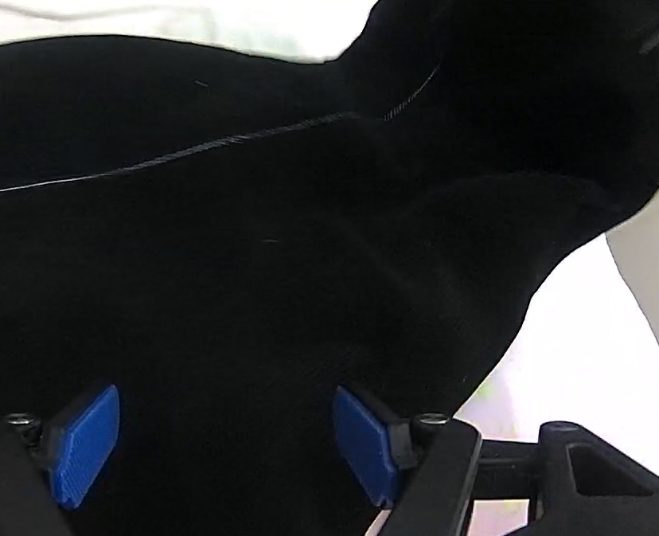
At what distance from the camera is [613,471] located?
0.087m

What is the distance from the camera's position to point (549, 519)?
0.070 metres

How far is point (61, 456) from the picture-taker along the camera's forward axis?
0.094 metres

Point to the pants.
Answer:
[80,230]

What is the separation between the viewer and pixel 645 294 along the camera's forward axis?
1.519 m

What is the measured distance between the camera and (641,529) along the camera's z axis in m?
0.065

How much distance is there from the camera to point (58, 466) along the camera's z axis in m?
0.092
